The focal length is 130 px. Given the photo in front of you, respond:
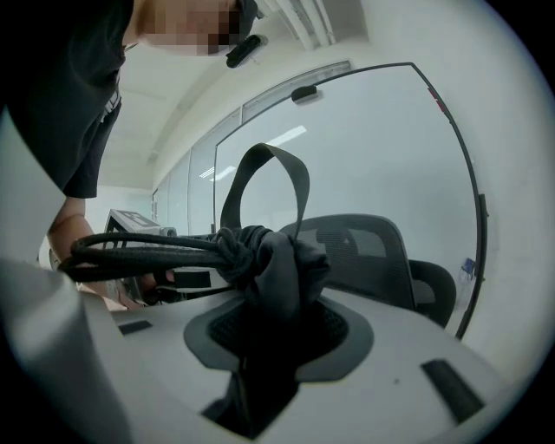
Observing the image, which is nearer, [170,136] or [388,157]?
[388,157]

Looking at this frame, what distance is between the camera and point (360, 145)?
349mm

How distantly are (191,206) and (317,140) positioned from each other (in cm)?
176.2

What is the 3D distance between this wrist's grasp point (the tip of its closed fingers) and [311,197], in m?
0.391

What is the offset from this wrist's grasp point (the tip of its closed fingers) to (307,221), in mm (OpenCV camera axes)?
(81, -53, 232)

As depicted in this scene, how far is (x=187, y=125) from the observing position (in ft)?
5.711

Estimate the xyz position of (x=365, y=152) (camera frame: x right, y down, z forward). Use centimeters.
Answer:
(27.4, -22.0, 34.3)

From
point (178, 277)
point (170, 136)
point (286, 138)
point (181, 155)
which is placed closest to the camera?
point (178, 277)

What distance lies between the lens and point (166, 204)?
2167 millimetres

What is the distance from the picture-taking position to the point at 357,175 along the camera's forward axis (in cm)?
36.3

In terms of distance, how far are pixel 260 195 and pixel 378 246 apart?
49.7 centimetres

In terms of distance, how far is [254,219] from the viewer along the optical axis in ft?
2.011

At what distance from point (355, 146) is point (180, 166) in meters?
2.485

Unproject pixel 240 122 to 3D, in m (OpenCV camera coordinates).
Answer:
(-0.382, -0.984, 1.096)

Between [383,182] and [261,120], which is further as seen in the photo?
[261,120]

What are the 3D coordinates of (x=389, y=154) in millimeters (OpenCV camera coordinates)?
(335, -202, 301)

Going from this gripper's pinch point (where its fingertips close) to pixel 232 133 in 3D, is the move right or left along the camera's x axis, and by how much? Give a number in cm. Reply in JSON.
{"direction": "left", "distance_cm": 28.6}

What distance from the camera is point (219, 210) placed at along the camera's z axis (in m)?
0.776

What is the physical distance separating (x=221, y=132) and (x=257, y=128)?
103.6 centimetres

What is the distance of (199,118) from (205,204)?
1.485 m

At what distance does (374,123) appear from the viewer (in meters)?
0.314

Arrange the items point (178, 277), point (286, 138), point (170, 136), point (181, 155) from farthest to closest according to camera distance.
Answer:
point (170, 136)
point (181, 155)
point (286, 138)
point (178, 277)

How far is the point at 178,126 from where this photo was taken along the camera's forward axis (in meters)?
2.016

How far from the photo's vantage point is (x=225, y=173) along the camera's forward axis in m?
0.746

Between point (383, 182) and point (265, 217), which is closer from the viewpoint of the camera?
point (383, 182)

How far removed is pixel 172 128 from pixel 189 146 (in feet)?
4.787
